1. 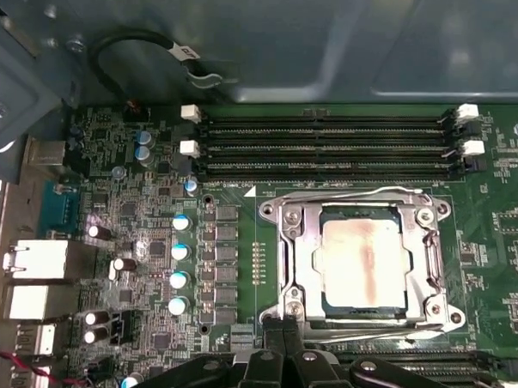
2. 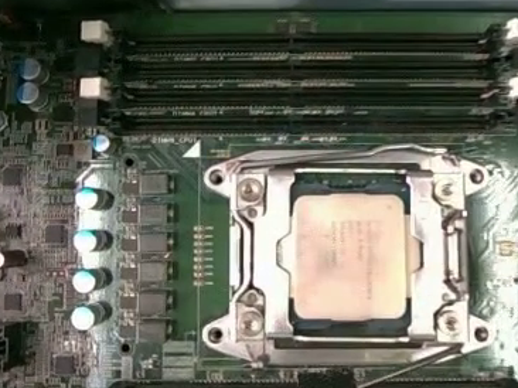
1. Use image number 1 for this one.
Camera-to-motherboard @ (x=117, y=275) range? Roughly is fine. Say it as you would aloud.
seventeen centimetres
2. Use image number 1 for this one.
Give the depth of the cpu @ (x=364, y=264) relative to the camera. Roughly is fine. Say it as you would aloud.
seventeen centimetres
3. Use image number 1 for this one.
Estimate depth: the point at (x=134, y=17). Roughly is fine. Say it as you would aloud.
fourteen centimetres
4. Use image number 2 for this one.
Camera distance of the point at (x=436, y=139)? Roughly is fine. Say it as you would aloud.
twenty centimetres
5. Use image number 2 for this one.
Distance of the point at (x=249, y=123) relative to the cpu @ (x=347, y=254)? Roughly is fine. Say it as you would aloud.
six centimetres
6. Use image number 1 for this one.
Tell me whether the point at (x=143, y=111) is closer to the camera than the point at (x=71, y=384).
no
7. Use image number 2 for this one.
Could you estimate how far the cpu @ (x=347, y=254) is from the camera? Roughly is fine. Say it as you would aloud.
nineteen centimetres
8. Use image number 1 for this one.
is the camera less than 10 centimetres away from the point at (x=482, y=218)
no
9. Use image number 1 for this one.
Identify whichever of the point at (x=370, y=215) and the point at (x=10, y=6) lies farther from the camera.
the point at (x=370, y=215)
